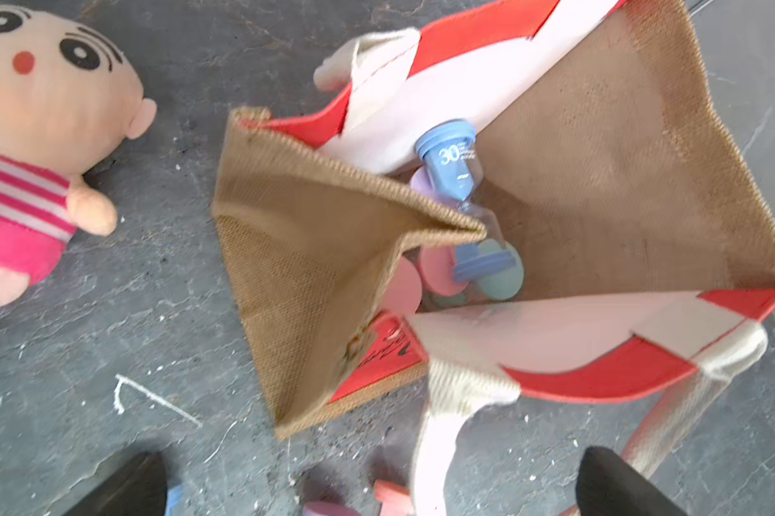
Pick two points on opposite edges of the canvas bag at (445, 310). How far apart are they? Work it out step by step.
Actual size ≈ 32.6 cm
Edges: (260, 381), (759, 193)
Size in pixels = √((759 - 260)² + (381 - 193)²) = 533 px
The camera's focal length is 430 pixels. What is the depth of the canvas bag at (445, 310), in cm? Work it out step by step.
Depth = focal length × actual size / size in pixels = 430 × 32.6 / 533 = 26.3 cm
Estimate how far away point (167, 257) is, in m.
0.342
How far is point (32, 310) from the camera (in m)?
0.306
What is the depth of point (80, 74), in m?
0.274
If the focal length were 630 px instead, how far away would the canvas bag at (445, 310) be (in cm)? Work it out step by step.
Depth = focal length × actual size / size in pixels = 630 × 32.6 / 533 = 38.5 cm
